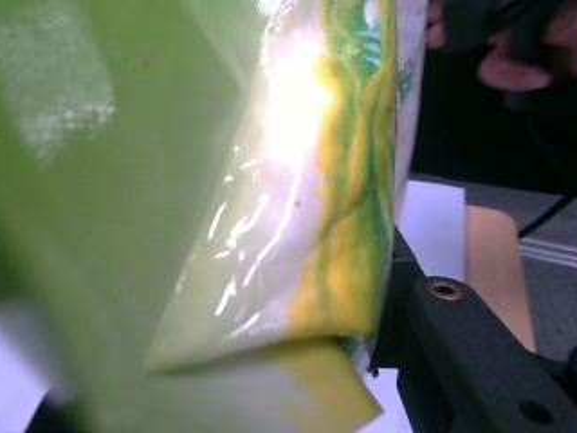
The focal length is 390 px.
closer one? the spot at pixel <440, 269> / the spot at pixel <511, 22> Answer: The spot at pixel <511, 22>
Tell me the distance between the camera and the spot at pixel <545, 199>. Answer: 131.6 centimetres
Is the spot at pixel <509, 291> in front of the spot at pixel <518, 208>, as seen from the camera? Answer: Yes
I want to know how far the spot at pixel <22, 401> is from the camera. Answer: 32.3 centimetres
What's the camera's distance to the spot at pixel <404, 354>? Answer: 7.9 centimetres
